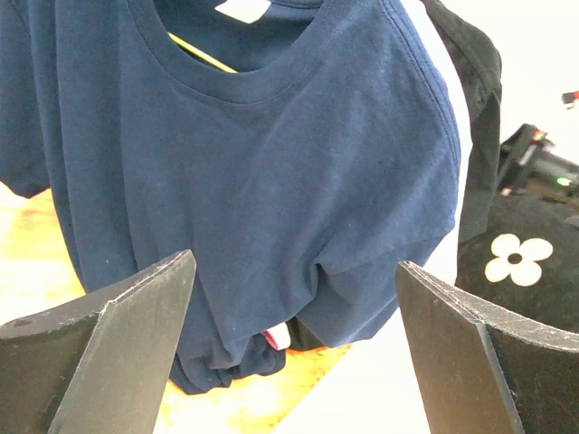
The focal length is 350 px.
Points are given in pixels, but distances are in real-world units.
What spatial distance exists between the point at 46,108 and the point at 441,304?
1.200 ft

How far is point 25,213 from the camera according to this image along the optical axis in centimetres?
50.9

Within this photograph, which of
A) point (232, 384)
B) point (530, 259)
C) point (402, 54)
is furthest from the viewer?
point (530, 259)

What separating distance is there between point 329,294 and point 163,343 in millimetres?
183

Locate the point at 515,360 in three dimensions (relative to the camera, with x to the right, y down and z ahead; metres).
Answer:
(0.042, 0.027, 0.067)

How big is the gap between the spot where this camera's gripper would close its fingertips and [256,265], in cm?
14.2

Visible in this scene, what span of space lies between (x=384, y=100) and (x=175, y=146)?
177 mm

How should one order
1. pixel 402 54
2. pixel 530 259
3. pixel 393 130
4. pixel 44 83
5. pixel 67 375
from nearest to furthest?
pixel 67 375
pixel 402 54
pixel 393 130
pixel 44 83
pixel 530 259

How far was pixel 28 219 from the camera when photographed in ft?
1.657

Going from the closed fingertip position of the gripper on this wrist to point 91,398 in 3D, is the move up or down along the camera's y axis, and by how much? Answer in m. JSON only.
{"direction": "down", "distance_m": 0.021}

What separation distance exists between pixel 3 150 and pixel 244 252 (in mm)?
298

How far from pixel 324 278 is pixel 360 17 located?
180 mm

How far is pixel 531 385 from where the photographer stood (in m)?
0.062

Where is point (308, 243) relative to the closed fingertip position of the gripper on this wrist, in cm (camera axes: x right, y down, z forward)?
(1.1, -0.1, 12.0)

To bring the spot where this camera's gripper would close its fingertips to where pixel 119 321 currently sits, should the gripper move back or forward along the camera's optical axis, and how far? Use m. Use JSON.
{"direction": "back", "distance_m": 0.062}

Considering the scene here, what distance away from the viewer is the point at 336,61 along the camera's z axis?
216mm

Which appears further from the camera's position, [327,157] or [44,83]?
[44,83]

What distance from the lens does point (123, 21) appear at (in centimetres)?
26.4

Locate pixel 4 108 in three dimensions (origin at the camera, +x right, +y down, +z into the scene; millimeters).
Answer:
(-287, -111, 345)

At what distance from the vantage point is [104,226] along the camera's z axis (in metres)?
0.353

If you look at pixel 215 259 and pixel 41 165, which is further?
pixel 41 165

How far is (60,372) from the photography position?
2.59 inches

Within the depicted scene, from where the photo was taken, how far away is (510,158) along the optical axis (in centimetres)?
45.4

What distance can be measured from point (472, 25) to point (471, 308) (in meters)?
0.318

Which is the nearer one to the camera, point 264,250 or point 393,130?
point 393,130

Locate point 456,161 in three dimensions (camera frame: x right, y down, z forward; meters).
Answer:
(0.105, -0.038, 0.228)

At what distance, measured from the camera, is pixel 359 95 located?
0.219 metres
